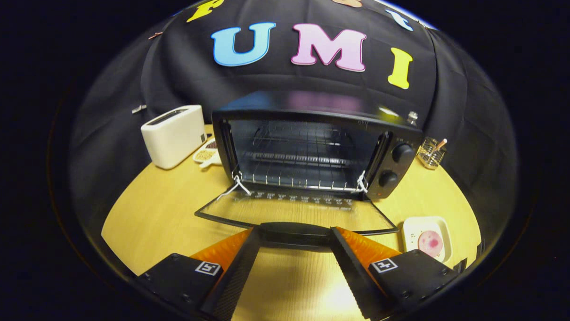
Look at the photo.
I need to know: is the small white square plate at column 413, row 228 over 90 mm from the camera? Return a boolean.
True
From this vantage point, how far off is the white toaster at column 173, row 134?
~331 mm
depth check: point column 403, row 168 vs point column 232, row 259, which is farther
Point column 403, row 168
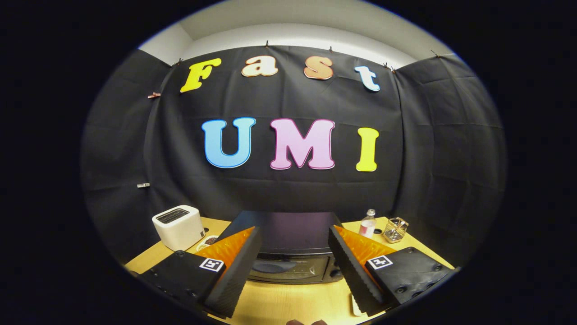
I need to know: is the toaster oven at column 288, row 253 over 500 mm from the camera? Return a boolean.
False
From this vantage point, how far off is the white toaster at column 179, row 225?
~362 mm
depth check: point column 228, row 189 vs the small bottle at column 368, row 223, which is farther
Point column 228, row 189
